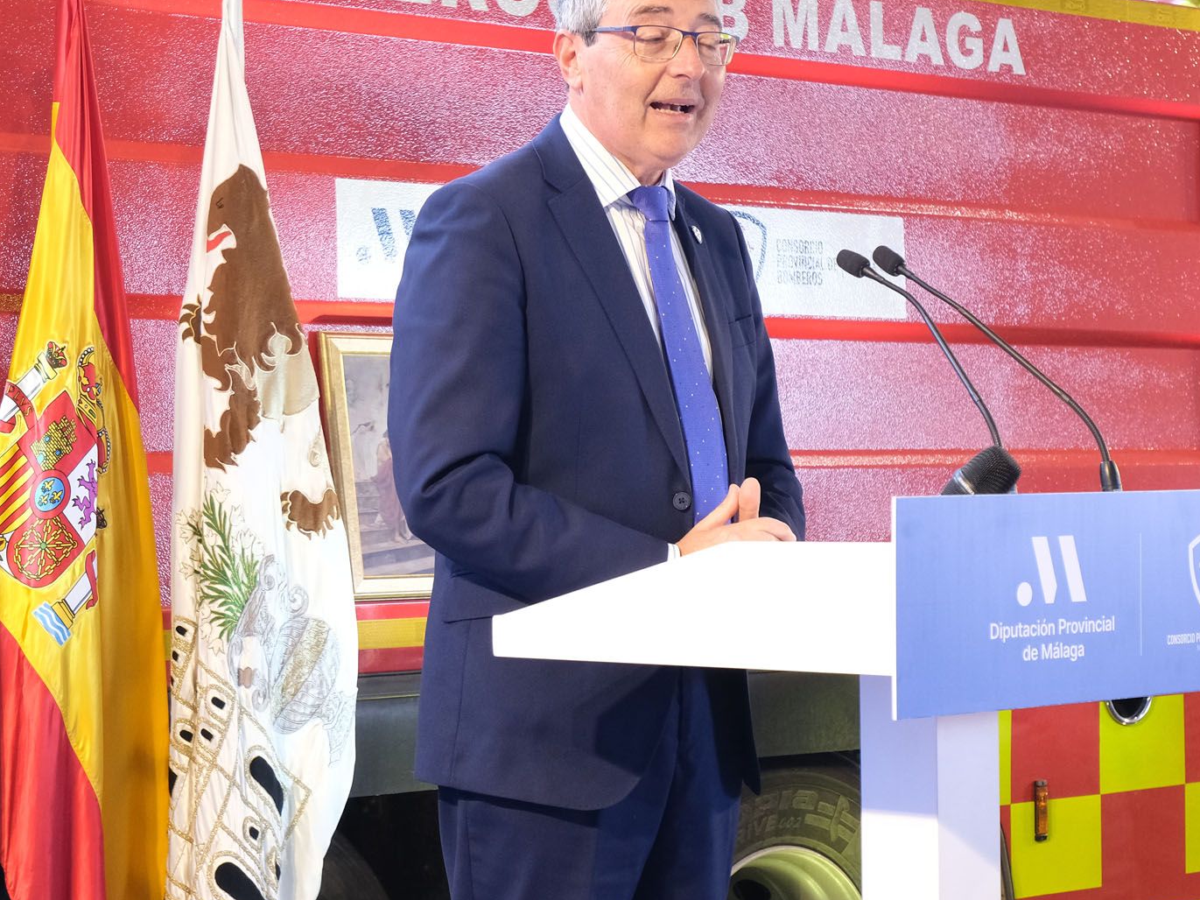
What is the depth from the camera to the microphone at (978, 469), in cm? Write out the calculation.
Edges: (952, 475), (1020, 473)
Actual size parallel to the image plane ~ 6.5 cm
Size in pixels = sqrt((1020 - 952)**2 + (475 - 473)**2) = 68 px
Focal length ~ 1650 px
Depth = focal length * actual size / size in pixels = 1650 * 6.5 / 68 = 157.7 cm
